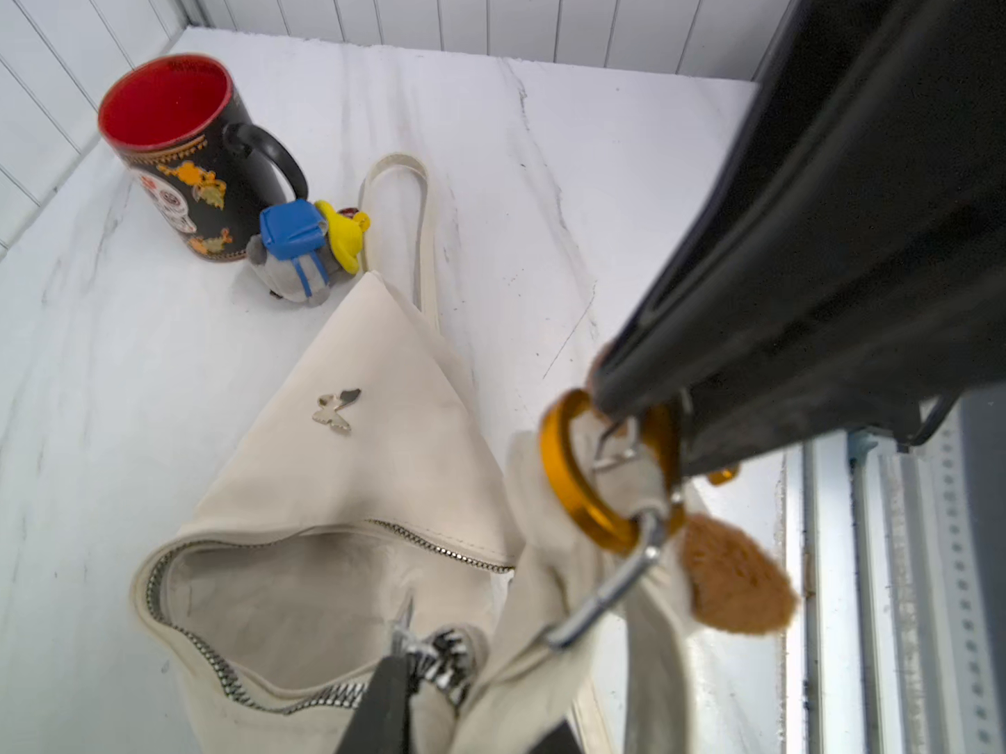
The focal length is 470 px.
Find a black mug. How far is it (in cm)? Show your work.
Location: (222, 191)
Opposite edges: (147, 193), (249, 116)
Span in pixels = sqrt((249 - 147)^2 + (193 - 116)^2) = 128 px
Real span: about 9.2 cm
Distance = focal length * real span / span in pixels = 470 * 9.2 / 128 = 33.8 cm
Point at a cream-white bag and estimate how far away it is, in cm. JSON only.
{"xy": [338, 524], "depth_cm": 26.0}
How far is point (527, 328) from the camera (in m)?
0.364
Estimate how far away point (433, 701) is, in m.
0.078
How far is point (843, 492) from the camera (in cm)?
30.5
